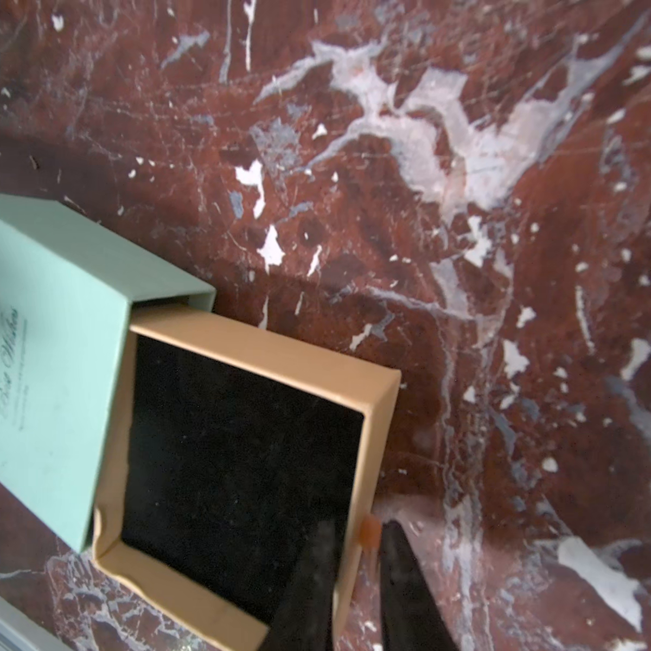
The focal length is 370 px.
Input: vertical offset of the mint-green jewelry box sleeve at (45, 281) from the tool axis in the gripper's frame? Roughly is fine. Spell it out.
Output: five centimetres up
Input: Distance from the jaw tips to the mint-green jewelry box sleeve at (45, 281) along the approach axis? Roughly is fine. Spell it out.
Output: four centimetres
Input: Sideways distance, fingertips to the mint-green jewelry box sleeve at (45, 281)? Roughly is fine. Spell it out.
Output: ten centimetres left
